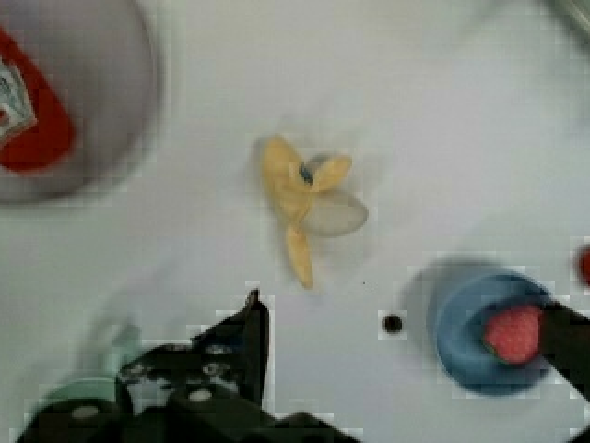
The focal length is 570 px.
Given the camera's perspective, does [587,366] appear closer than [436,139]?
Yes

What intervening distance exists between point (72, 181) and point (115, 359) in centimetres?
15.3

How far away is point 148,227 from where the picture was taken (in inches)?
18.99

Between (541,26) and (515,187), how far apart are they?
0.489ft

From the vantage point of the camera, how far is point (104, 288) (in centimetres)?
47.7

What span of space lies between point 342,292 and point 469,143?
17.0cm

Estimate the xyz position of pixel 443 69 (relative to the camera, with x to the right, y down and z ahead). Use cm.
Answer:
(13.1, -13.4, 50.1)

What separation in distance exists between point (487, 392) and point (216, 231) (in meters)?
0.258

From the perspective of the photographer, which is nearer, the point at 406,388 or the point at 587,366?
the point at 587,366

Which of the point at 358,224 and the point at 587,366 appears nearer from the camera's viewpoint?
the point at 587,366

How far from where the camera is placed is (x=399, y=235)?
1.569ft

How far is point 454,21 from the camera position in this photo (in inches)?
19.95

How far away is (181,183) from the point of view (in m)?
0.485

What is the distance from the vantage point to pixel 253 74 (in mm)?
492

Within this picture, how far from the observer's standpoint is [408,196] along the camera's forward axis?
0.484 metres

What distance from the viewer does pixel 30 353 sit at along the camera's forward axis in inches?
18.51

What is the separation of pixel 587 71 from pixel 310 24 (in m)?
0.245

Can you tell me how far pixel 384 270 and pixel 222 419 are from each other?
39.1 centimetres

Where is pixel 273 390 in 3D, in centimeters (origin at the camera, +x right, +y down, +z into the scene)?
(-1.8, 13.9, 46.8)

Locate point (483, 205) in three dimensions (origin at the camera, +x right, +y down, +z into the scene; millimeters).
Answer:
(159, -13, 479)

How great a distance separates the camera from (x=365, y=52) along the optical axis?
50.2cm
